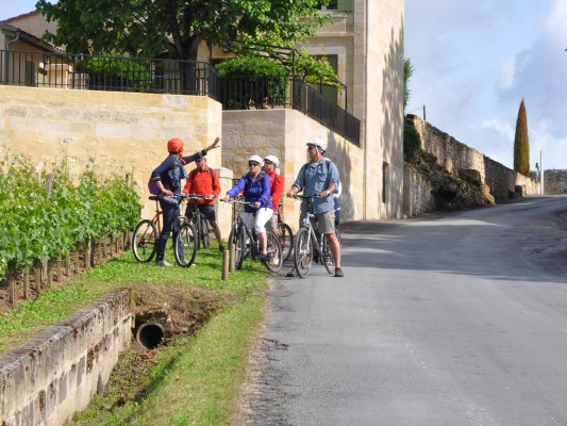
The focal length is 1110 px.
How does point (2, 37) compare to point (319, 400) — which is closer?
point (319, 400)

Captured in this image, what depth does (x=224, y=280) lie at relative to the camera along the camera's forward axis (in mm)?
14865

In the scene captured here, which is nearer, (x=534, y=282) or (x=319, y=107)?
(x=534, y=282)

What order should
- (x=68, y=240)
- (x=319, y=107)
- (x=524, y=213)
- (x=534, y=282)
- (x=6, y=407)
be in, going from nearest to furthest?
(x=6, y=407)
(x=68, y=240)
(x=534, y=282)
(x=319, y=107)
(x=524, y=213)

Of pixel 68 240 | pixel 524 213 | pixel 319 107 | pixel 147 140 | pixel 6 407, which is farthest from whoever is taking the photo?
pixel 524 213

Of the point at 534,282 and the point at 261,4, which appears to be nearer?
the point at 534,282

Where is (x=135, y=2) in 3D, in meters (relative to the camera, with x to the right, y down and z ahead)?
(-3.60, -5.12, 27.02)

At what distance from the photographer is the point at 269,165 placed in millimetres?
17409

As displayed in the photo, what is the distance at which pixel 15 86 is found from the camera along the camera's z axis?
75.5ft

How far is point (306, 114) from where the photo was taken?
2765 cm

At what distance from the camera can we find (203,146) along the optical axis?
75.8 ft

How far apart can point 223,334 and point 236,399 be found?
284 centimetres

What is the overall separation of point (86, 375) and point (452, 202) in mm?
35713

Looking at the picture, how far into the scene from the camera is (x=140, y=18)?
29.9 meters

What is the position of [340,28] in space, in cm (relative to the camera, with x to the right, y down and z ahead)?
(174, -560, 3383)

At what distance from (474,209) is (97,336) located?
35.6 m

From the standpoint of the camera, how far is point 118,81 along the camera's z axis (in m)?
24.0

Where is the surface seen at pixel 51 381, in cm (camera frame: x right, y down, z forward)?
(-181, 132, 865)

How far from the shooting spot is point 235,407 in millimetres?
7423

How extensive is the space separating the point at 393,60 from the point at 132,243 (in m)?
23.4

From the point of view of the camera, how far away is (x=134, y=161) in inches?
911

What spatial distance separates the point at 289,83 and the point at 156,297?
14315mm

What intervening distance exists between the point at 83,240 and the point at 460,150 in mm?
38174
